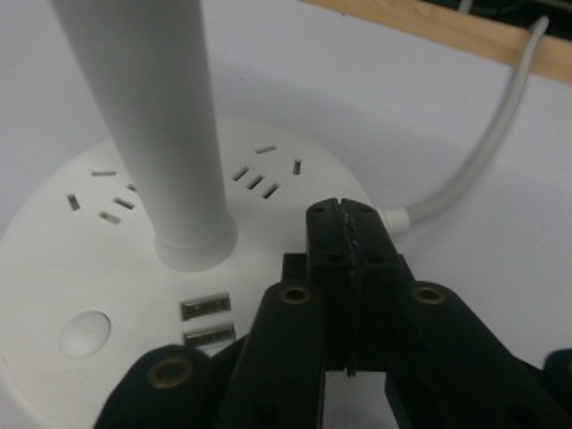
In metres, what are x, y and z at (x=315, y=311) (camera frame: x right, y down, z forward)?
(0.005, 0.017, 0.067)

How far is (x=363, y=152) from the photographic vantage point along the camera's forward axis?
18.3 cm

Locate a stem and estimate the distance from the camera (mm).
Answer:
(154, 115), 71 mm

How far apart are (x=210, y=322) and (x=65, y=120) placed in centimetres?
14.5

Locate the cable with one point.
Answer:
[474, 161]

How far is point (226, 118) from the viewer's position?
5.93 inches

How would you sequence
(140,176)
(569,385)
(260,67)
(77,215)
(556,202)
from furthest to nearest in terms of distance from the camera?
(260,67)
(556,202)
(77,215)
(140,176)
(569,385)

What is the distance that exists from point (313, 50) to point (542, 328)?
0.19 m

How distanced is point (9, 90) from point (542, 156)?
0.27 meters

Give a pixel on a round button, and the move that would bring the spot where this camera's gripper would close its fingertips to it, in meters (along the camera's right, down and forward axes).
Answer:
(84,331), offset (-0.064, 0.021, -0.012)

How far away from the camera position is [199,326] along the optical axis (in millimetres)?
100

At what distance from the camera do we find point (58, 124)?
18.8cm

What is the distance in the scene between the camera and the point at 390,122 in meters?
0.20

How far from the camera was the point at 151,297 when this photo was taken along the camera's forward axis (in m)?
0.10

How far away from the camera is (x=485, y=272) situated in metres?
0.14

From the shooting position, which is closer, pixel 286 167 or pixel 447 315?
pixel 447 315

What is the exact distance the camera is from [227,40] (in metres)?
0.24

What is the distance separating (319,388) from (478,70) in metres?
0.23

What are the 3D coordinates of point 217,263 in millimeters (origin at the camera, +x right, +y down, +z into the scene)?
(-19, 14, 110)

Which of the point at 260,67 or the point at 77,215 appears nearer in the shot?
the point at 77,215
